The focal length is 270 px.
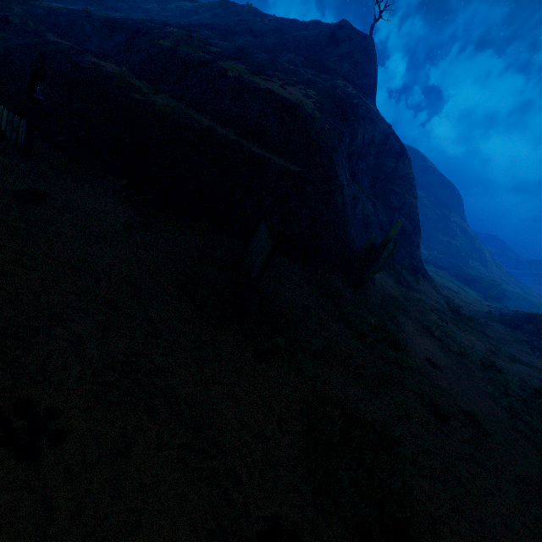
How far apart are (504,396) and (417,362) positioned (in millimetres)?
4909

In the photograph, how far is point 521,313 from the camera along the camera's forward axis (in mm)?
27484

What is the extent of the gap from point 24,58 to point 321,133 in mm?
15002

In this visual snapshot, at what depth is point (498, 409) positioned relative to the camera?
9656 mm

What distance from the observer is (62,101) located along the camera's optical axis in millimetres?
11086

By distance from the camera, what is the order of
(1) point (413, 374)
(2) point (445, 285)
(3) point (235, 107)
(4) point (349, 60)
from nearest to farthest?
(1) point (413, 374) < (3) point (235, 107) < (4) point (349, 60) < (2) point (445, 285)

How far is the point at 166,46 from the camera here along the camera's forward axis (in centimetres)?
1727

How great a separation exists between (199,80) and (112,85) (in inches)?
193

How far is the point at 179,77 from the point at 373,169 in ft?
67.4

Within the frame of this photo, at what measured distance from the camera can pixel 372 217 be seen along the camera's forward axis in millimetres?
24797

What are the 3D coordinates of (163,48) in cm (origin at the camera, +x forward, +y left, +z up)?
(1703, 679, 1397)

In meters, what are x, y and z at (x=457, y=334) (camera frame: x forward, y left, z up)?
(16.81, -11.58, -3.97)

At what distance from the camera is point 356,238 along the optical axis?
777 inches

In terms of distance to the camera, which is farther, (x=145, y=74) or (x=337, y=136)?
(x=337, y=136)

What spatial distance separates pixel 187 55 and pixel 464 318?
28.4 metres

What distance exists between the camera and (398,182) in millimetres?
29547

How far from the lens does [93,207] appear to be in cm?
789

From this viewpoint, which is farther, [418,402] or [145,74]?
[145,74]

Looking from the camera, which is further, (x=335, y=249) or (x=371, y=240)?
(x=335, y=249)

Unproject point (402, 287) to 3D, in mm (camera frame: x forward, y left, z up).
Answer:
(22312, -10842, -1360)

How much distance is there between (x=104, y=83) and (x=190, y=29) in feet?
72.8

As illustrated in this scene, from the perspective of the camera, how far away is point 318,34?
31.4m

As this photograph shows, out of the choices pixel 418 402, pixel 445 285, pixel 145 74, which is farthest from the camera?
pixel 445 285
